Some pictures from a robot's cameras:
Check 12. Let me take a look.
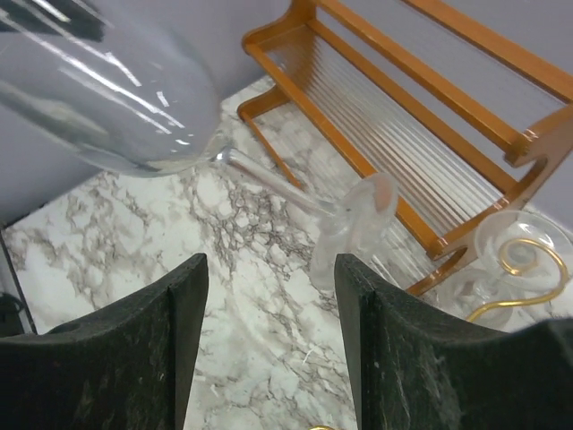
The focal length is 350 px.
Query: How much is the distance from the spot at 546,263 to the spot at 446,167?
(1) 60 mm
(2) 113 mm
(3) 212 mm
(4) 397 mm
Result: (4)
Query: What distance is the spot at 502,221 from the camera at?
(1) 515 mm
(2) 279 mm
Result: (2)
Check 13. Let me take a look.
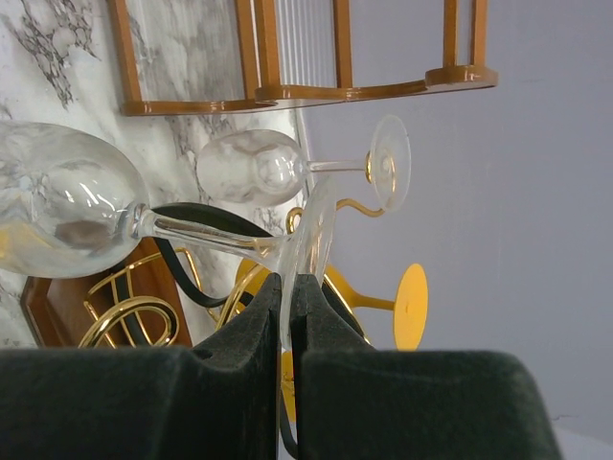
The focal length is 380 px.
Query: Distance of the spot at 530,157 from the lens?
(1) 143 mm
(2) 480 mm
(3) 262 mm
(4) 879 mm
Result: (2)
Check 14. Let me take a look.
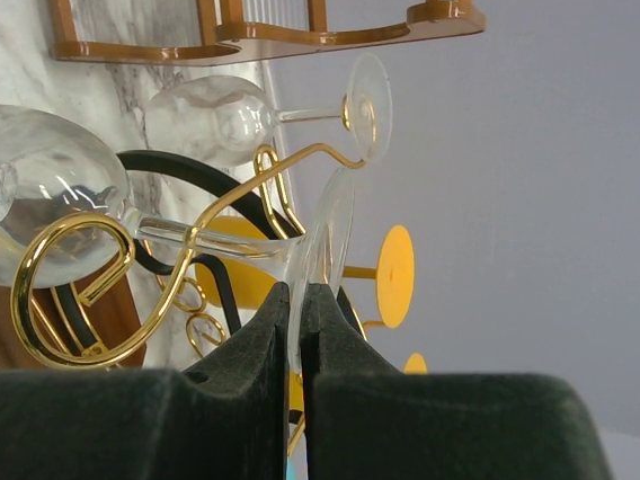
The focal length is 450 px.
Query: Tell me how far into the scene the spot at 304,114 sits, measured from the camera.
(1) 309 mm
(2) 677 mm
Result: (1)
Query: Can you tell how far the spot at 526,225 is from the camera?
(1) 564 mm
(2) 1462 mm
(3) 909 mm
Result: (1)
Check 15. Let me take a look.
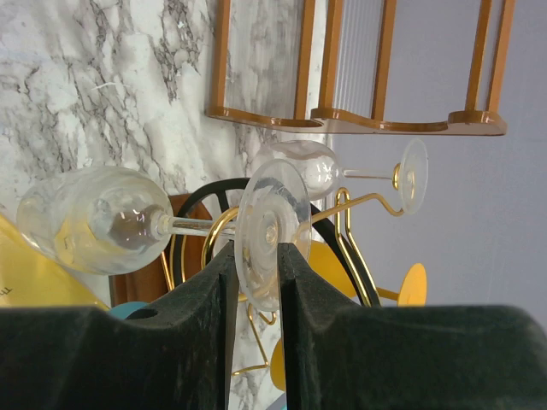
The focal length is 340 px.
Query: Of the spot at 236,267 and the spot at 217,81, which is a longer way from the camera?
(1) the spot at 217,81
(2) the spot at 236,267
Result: (1)
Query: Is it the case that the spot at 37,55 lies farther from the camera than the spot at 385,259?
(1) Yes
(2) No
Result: (2)
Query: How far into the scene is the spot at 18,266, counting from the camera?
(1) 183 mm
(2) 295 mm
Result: (2)
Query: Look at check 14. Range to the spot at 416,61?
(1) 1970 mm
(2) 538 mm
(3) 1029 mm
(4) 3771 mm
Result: (2)
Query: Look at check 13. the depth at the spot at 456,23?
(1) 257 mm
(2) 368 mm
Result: (1)
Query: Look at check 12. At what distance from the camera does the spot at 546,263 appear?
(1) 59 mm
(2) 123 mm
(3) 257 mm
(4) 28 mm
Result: (3)
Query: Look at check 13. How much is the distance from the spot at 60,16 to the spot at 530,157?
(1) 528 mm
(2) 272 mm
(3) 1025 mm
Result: (1)
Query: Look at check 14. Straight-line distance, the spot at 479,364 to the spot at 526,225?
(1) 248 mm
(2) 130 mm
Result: (1)
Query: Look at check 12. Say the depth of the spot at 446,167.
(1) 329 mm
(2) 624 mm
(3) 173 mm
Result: (2)
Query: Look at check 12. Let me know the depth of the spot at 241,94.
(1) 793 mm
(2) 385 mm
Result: (1)
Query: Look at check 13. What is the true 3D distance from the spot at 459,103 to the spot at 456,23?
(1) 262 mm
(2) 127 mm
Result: (1)
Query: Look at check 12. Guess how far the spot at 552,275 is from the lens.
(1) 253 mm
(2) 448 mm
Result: (1)
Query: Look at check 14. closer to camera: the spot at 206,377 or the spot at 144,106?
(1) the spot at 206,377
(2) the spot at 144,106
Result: (1)
